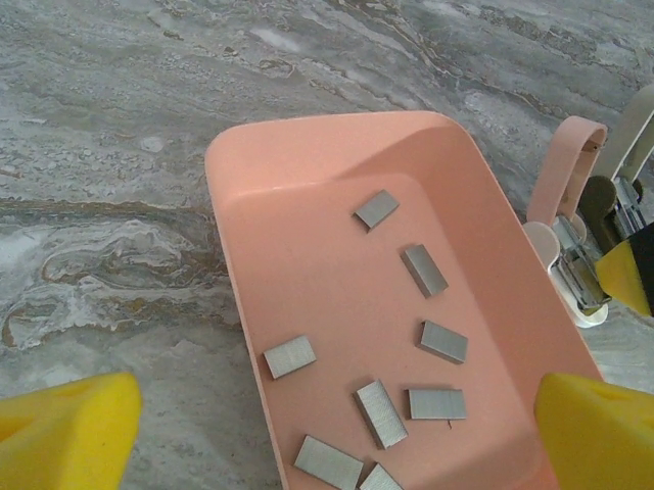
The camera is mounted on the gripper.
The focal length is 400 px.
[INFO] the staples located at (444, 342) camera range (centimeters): 18.9
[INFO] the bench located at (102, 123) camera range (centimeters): 20.0
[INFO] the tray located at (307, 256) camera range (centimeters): 19.5
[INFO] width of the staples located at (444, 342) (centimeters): 1.3
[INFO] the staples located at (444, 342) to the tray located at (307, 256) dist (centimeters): 7.7
